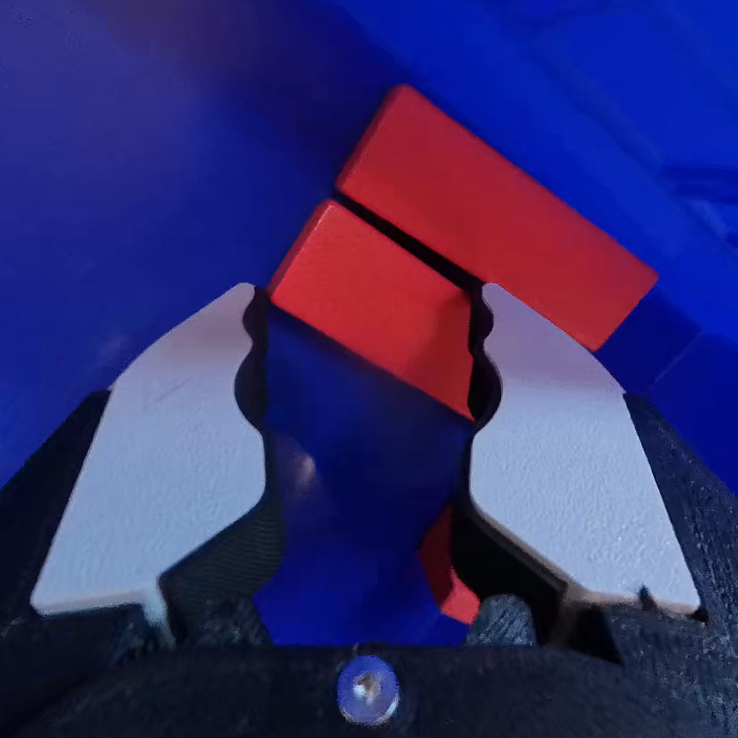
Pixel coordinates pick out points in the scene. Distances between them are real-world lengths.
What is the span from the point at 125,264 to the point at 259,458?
8.8cm

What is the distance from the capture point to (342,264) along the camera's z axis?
132 millimetres

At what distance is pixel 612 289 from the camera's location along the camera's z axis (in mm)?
147

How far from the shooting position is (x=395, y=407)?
0.572 ft

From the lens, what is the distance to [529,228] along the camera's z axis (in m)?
0.14

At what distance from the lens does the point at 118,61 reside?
120mm

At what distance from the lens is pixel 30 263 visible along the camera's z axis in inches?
5.36

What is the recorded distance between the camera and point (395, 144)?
0.12 m

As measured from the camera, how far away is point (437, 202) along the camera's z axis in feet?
0.42

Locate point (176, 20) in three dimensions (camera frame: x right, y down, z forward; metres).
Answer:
(-0.045, -0.082, 0.118)

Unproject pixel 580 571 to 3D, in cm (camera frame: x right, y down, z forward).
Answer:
(2.6, 2.4, 6.6)

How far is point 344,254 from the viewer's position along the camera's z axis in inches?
5.17

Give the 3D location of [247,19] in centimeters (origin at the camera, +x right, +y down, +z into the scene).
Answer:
(-2.9, -8.4, 12.0)
